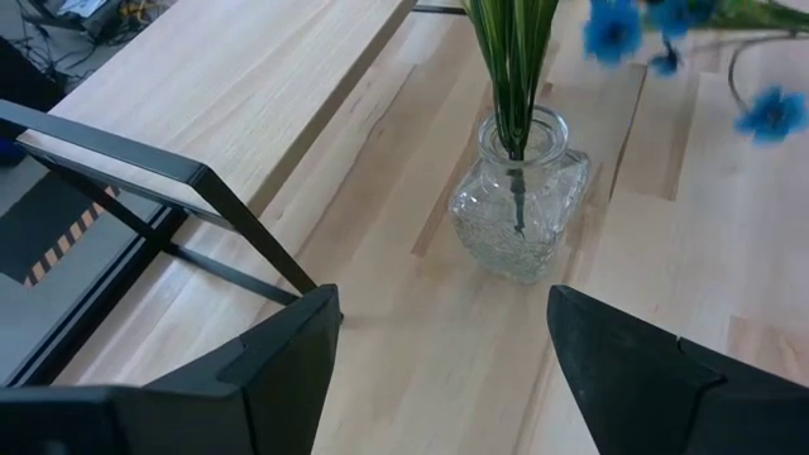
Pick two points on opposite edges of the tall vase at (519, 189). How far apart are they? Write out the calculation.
True span ≈ 6.3 cm
Opposite edges: (471, 169), (573, 212)
Apparent span = sqrt((573 - 471)^2 + (212 - 169)^2) = 111 px
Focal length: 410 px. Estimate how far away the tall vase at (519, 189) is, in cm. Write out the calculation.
Depth = focal length * true span / apparent span = 410 * 6.3 / 111 = 23.3 cm
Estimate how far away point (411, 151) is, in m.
0.390
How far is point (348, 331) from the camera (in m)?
0.307
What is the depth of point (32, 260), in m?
1.609
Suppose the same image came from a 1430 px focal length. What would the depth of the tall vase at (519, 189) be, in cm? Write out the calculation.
Depth = focal length * true span / apparent span = 1430 * 6.3 / 111 = 81.2 cm
